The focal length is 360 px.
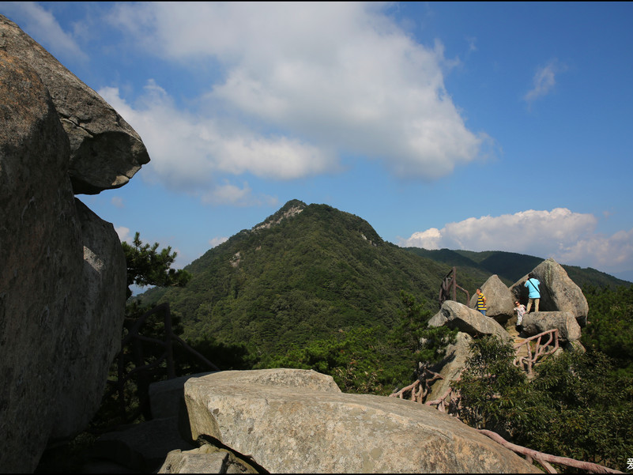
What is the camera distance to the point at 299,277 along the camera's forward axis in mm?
52378

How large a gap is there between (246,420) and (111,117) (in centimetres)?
451

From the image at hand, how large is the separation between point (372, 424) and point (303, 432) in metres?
0.72

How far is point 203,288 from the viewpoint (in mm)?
57406

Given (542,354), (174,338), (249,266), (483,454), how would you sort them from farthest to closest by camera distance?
(249,266), (542,354), (174,338), (483,454)

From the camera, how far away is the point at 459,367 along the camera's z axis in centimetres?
984

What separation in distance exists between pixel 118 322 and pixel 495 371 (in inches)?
255

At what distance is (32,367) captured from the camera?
372 cm

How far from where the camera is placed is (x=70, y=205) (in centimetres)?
451

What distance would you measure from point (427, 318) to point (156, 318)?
8.84 metres

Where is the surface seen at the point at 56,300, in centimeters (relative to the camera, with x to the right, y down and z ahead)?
(-294, 72, 412)

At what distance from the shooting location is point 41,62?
4705 mm

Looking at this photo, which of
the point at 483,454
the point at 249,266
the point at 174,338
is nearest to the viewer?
the point at 483,454

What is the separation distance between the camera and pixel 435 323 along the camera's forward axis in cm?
1196

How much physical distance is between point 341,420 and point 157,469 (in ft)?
7.72

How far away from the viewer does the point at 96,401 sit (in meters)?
5.00

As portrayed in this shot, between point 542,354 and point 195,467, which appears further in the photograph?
point 542,354

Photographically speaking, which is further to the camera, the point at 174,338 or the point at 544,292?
the point at 544,292

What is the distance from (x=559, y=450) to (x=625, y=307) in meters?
11.3

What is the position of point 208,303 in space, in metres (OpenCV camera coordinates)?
(-15.83, 9.77, 52.89)

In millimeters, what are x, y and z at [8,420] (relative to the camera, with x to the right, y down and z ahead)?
(-2828, 1686, 3352)

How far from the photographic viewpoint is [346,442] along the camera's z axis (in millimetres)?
3593

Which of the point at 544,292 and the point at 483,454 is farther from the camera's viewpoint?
the point at 544,292
